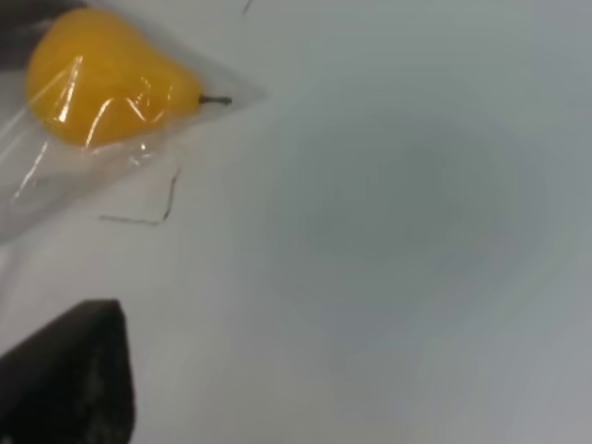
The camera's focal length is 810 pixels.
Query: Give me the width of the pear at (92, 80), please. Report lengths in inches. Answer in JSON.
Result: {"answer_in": 3.3}
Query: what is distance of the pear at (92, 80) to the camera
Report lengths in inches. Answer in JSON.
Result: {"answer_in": 18.5}
